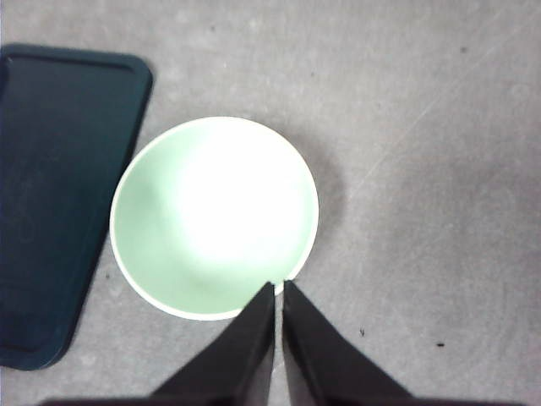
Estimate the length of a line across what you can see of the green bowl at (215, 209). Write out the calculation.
True span ≈ 14.2 cm
Opposite edges: (119, 265), (308, 167)
Span in the image = sqrt((308 - 119)^2 + (265 - 167)^2) = 213 px
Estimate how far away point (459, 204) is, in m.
0.294
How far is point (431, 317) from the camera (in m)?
0.271
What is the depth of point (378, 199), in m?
0.300
